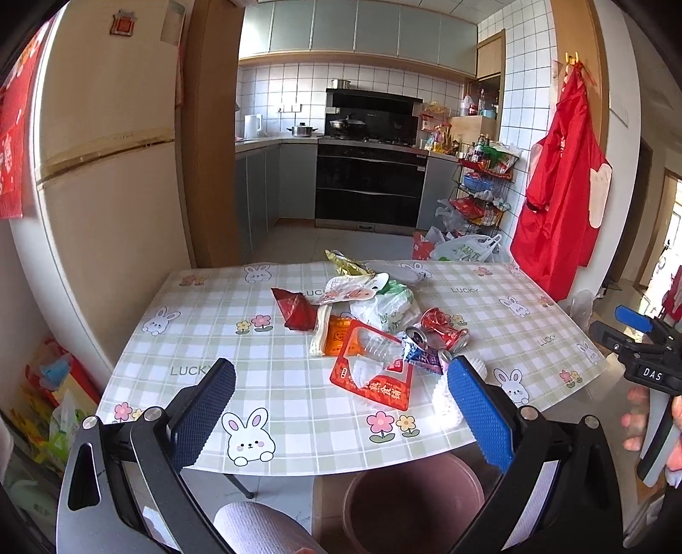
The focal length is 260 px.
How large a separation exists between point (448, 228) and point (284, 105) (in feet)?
6.52

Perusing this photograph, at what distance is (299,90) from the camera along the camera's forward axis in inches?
82.36

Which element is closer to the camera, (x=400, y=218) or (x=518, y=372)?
(x=518, y=372)

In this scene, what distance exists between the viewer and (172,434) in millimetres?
62

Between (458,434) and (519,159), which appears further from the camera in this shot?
(519,159)

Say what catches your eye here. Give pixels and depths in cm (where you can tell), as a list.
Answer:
- dark red wrapper [296,309]: 51.7 cm
- red snack tray wrapper [371,367]: 43.4 cm
- fridge [107,171]
- table [205,337]: 47.7 cm

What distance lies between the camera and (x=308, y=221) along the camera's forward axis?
2308 millimetres

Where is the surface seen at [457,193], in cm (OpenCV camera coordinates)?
(101.4, -76.7, 199.9)

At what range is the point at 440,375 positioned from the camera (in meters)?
0.44

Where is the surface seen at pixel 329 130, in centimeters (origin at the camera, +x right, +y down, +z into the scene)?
(-8.6, -141.8, 214.9)

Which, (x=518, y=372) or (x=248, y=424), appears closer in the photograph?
(x=248, y=424)

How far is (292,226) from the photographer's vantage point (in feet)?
7.54

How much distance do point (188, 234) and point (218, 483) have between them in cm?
84.6

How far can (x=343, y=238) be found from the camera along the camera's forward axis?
216.9cm

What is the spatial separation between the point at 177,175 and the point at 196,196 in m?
0.11

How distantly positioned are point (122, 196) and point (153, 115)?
24.7 cm

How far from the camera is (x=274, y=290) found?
56.6cm

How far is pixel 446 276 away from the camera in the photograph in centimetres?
75.5
